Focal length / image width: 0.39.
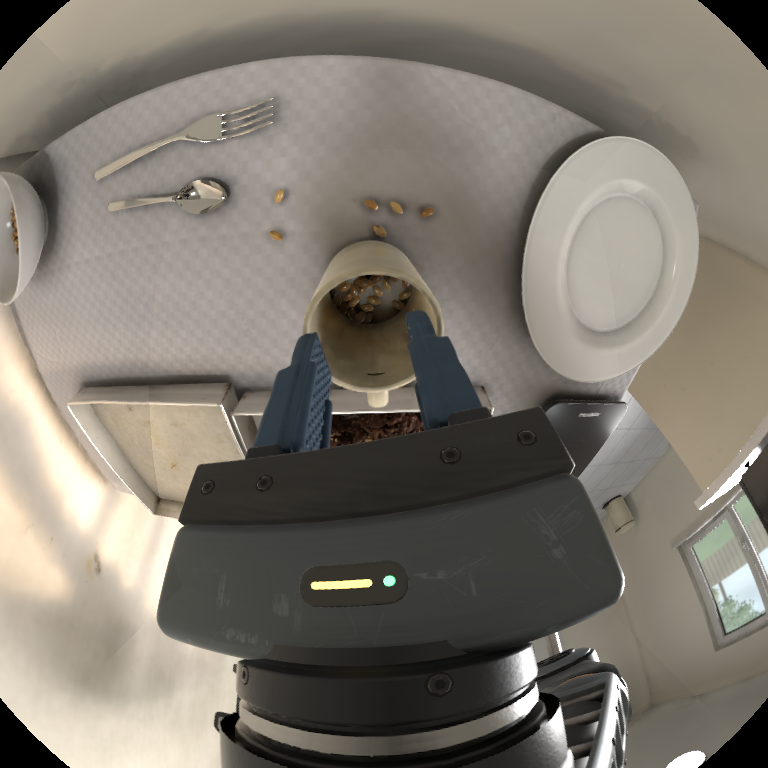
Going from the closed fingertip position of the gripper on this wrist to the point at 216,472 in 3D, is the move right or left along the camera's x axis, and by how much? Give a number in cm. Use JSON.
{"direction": "left", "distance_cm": 3.6}

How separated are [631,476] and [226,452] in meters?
3.29

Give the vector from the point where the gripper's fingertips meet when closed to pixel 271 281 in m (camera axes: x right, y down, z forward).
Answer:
(-0.086, -0.067, 0.079)

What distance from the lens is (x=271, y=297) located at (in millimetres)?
240

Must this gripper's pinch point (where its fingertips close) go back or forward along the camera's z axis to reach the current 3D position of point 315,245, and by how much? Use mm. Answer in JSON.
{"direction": "forward", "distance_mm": 65}

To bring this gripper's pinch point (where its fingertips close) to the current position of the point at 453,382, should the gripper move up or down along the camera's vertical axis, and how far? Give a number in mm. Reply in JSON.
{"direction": "down", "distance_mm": 19}

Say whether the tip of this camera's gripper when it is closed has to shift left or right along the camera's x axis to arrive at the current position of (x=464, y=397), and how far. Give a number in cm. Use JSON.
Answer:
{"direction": "right", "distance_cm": 3.3}

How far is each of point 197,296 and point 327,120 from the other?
187 mm

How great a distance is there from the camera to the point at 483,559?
1.65 inches

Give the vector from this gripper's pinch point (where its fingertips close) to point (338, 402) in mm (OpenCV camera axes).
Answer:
(-36, 38, 139)

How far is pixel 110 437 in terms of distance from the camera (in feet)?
1.09

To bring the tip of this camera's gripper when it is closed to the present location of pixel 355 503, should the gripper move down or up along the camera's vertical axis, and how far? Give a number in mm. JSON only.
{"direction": "down", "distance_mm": 44}

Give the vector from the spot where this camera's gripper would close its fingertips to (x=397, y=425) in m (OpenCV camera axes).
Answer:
(0.023, 0.062, 0.152)

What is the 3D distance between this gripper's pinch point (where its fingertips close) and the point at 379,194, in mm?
131

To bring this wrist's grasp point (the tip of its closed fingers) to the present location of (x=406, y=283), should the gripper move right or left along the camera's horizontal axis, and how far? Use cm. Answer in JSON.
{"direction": "right", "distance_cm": 2.7}

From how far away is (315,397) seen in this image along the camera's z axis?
4.74 inches

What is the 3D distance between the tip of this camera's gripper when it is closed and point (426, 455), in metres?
0.10

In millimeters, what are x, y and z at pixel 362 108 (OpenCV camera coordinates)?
(-16, -200, 151)

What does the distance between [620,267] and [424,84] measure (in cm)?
25.1

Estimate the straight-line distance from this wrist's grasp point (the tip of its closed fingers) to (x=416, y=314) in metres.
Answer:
0.03
